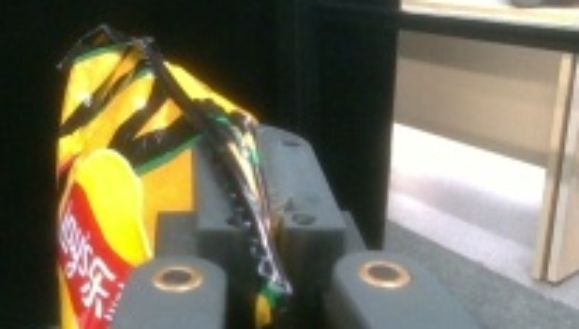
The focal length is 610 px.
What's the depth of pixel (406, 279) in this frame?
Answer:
7.4cm.
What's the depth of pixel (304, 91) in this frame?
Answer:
150.2cm.
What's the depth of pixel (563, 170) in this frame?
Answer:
167.0cm.
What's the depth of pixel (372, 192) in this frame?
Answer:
151.9cm.
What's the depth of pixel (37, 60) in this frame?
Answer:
115.6cm.
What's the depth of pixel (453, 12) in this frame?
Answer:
123.8cm.
